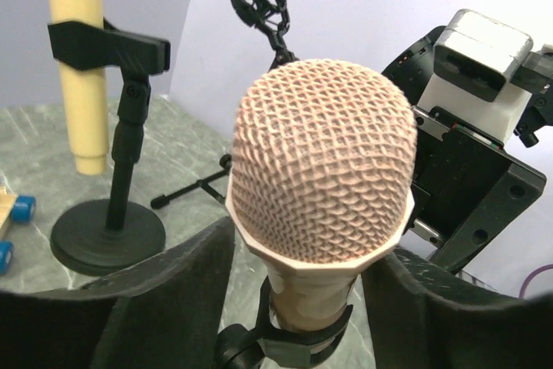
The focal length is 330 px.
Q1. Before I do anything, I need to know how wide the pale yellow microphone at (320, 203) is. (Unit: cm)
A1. 4.5 centimetres.

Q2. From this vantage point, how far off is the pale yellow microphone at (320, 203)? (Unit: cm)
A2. 6.8 centimetres.

